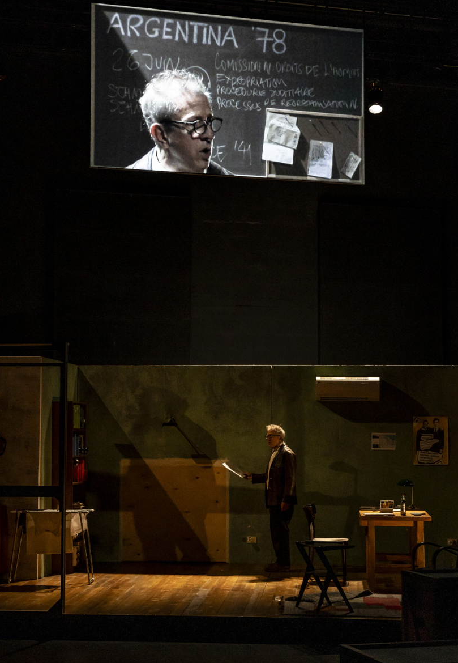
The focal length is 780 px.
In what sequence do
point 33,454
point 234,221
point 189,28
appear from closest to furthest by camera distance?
point 189,28
point 33,454
point 234,221

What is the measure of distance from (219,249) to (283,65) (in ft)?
11.1

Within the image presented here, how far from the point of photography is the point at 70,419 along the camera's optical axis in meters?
8.61

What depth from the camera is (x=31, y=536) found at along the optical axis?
25.3ft

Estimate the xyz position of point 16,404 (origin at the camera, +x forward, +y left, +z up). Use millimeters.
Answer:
(8328, 2265, -776)

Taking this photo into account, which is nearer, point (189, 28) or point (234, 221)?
point (189, 28)

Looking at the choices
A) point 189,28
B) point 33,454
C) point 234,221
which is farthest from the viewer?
point 234,221

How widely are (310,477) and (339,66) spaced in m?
4.78

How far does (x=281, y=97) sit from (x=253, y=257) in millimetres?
3221

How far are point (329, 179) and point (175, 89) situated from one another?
5.37 feet

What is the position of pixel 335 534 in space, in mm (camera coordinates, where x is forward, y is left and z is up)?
(9333, -1268, -2406)

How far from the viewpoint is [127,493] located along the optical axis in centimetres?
944

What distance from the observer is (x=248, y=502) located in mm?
9422

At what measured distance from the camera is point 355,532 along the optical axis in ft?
30.7

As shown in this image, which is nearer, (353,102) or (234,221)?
(353,102)

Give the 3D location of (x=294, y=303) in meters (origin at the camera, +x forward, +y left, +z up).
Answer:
(10.14, -0.84, 0.36)

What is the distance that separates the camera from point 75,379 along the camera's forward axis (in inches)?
371

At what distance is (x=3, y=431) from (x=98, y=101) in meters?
3.61

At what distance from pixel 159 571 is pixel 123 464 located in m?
1.34

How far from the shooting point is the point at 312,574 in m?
7.08

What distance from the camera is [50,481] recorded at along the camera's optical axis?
8503mm

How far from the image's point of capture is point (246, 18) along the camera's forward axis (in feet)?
23.0

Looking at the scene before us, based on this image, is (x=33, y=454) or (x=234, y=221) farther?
(x=234, y=221)
